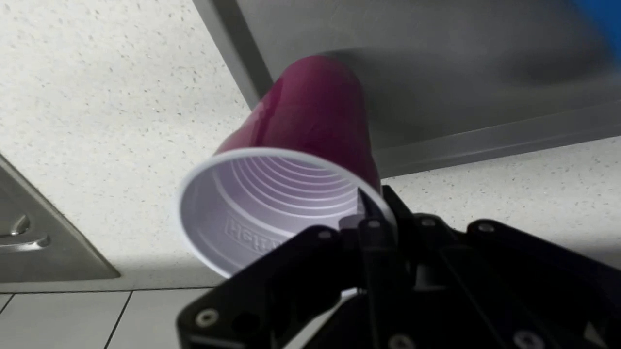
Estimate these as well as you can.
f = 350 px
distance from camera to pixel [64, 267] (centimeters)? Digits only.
47.7
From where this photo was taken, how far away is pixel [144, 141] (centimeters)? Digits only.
31.4
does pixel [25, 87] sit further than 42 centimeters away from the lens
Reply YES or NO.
NO
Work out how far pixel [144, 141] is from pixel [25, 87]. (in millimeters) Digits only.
95
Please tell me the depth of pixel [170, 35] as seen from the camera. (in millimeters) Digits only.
246
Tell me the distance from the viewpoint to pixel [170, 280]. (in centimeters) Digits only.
48.6
